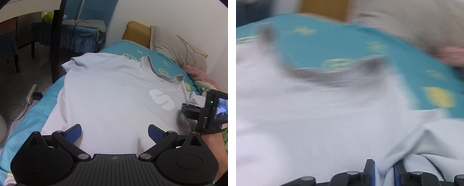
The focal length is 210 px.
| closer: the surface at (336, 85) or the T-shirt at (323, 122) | the T-shirt at (323, 122) |
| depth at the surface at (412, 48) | 62.2 cm |
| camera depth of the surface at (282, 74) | 22.5 cm |
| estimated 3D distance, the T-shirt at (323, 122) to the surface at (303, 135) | 2.3 cm |
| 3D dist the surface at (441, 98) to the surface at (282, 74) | 30.9 cm |
